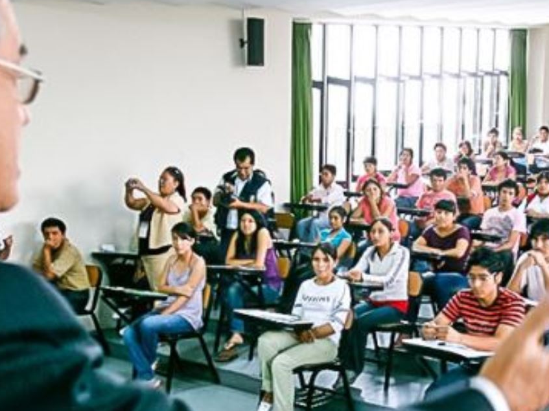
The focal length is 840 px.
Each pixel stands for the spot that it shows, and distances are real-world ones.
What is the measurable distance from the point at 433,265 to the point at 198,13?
3.76 m

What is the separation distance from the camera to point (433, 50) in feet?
42.0

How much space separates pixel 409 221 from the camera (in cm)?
844

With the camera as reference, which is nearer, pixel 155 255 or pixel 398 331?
pixel 398 331

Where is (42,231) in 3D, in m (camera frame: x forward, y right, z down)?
(6.85, -1.87, 0.22)

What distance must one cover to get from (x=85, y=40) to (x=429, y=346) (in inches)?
182

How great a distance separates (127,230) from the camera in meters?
7.95

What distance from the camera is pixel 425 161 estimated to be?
42.4 feet

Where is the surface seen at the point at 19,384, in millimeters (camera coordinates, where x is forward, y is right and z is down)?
(529, -161, 113)

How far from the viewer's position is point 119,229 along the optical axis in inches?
310

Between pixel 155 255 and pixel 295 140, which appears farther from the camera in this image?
pixel 295 140

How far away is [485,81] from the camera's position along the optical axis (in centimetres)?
1392

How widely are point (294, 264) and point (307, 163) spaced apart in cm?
306

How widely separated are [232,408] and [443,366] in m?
1.55

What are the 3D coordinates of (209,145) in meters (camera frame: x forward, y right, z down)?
(8.69, -0.67, -0.60)

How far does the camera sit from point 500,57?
14.1 meters

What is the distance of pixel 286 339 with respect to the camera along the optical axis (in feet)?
17.2

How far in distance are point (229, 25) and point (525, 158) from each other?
4929mm

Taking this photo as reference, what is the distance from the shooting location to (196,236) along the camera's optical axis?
734 centimetres

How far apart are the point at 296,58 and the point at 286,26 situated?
1.51ft

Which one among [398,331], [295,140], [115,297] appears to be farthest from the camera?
[295,140]

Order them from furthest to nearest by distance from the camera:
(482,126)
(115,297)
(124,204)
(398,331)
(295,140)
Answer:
(482,126), (295,140), (124,204), (115,297), (398,331)

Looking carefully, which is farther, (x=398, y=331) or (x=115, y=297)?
(x=115, y=297)
